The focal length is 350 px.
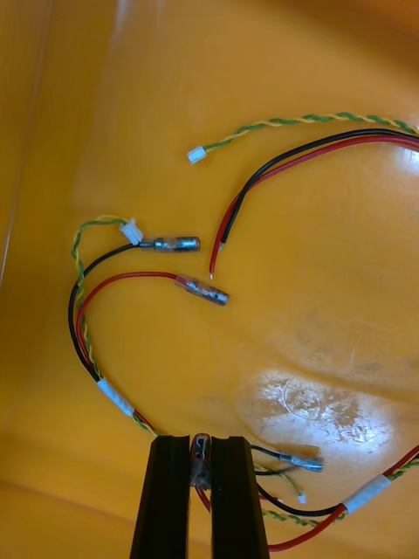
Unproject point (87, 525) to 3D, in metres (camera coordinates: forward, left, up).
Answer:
(0.198, 0.067, -0.143)

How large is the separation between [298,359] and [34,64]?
0.485 ft

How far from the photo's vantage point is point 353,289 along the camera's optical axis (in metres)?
0.137

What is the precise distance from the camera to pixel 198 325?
0.146 m

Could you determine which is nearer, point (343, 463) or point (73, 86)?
point (73, 86)

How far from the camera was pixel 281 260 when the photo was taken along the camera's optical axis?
133 mm

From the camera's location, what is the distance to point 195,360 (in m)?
0.154

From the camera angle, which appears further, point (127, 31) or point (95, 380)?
point (95, 380)

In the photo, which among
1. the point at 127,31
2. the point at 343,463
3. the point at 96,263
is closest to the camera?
the point at 127,31

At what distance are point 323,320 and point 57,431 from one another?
5.66 inches

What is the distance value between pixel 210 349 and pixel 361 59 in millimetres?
118

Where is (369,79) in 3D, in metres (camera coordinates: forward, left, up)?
(0.108, -0.053, 0.063)

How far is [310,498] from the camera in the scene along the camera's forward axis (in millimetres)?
187

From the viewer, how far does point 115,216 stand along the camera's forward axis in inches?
5.07

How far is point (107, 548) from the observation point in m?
0.193

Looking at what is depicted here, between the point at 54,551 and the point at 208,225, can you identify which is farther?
the point at 54,551

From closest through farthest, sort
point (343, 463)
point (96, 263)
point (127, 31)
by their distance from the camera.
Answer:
1. point (127, 31)
2. point (96, 263)
3. point (343, 463)

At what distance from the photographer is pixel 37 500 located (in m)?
0.198

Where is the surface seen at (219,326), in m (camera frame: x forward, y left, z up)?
(0.146, -0.007, -0.020)

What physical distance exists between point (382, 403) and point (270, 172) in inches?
4.71

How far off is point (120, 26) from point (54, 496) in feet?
0.769

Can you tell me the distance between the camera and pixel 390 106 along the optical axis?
0.363 ft

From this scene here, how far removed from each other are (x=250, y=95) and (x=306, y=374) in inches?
4.54
